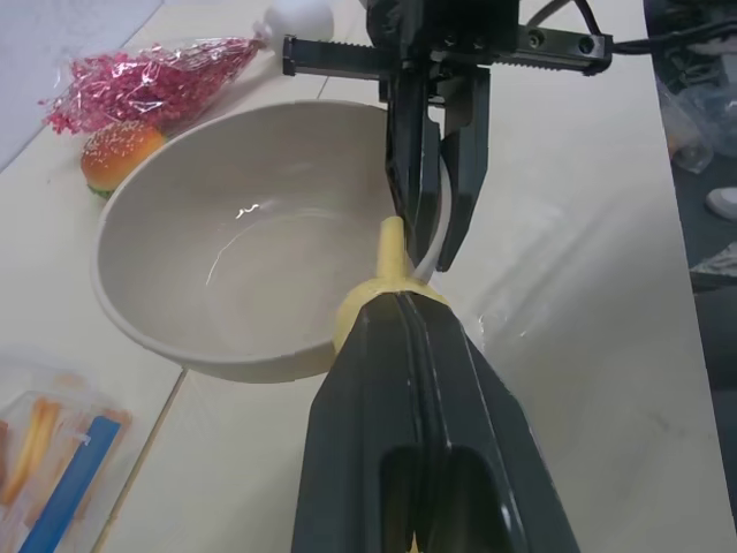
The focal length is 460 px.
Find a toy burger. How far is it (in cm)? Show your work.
Location: (121, 151)
Endpoints: (85, 179), (145, 123)
Size in the image = √((145 - 85)² + (179 - 123)²) = 82 px
True size ≈ 8.3 cm
Depth = focal length × true size / size in the image = 460 × 8.3 / 82 = 46.6 cm
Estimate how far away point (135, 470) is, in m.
0.329
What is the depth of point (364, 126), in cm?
19.1
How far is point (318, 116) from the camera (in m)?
0.200
